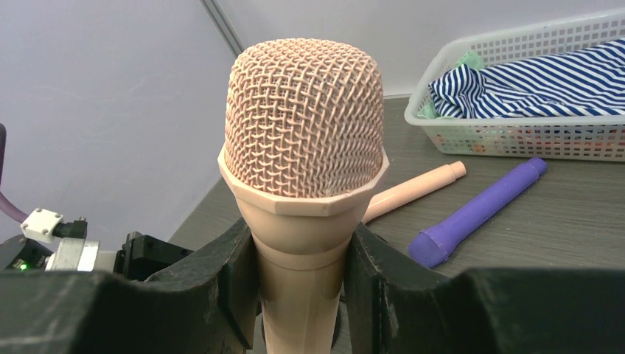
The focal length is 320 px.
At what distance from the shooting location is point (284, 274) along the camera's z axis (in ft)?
0.35

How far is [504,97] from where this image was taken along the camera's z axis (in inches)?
20.09

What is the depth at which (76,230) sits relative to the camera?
0.23m

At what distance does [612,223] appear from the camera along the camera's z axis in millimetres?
376

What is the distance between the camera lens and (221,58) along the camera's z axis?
0.93 metres

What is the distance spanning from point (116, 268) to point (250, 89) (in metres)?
0.25

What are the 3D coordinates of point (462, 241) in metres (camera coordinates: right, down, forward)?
(0.216, 0.085, 0.444)

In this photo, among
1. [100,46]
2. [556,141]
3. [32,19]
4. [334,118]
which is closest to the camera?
[334,118]

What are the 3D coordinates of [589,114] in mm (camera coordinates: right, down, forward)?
(331, -78, 372)

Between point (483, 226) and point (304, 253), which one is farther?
point (483, 226)

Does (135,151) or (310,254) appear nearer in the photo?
(310,254)

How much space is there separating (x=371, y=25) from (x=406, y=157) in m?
0.32

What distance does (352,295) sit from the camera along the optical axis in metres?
0.12

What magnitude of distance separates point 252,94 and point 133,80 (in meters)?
0.82

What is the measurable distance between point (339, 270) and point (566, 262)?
0.39 m

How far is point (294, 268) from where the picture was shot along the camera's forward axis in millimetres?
102

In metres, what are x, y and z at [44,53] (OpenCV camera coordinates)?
(-0.529, -0.256, 0.631)

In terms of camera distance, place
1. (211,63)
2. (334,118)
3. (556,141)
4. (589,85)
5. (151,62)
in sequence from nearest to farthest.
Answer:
(334,118), (556,141), (589,85), (151,62), (211,63)

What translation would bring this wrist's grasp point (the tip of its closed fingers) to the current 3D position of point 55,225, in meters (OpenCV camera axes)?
(-0.178, 0.014, 0.076)

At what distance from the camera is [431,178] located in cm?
50.4

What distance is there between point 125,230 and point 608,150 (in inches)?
36.69

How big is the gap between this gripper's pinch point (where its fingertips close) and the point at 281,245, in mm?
56

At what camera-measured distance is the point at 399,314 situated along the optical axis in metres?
0.06

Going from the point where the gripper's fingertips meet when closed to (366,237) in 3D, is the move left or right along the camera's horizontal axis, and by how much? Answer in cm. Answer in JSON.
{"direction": "right", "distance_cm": 2.3}

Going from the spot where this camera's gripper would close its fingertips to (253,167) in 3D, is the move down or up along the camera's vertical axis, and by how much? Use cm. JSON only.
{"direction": "up", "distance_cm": 2.2}

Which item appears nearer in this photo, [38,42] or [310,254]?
[310,254]

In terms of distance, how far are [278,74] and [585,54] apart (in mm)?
627
